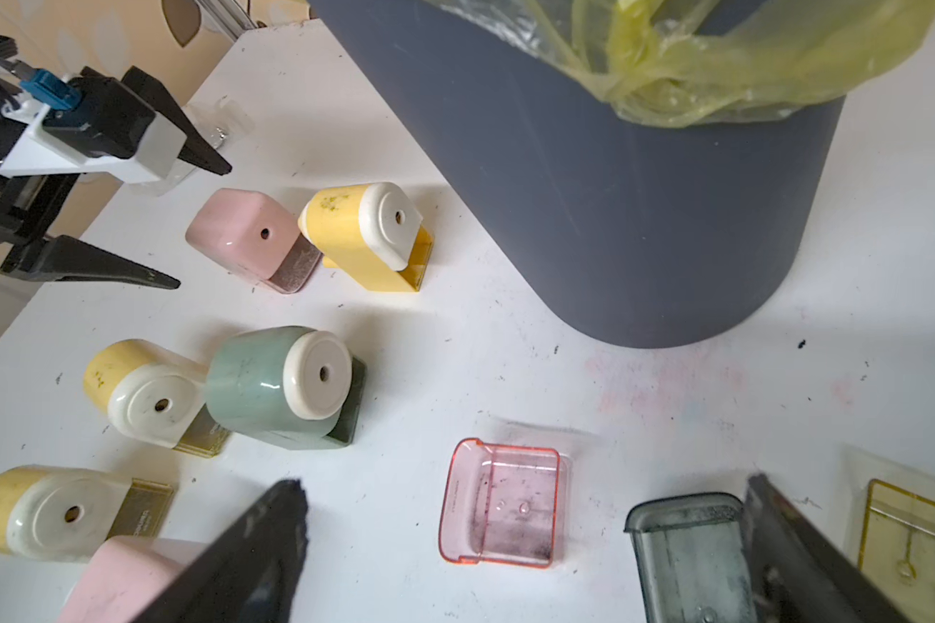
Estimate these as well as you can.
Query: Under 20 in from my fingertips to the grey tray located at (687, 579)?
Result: Yes.
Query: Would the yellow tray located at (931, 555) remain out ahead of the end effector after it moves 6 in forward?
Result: No.
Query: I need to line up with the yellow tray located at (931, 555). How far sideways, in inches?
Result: Right by 6.9 in.
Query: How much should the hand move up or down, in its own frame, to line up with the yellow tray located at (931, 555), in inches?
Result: Down by 4.6 in.
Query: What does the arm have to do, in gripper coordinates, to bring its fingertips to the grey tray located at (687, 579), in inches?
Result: Right by 3.1 in, down by 5.9 in and forward by 3.1 in.
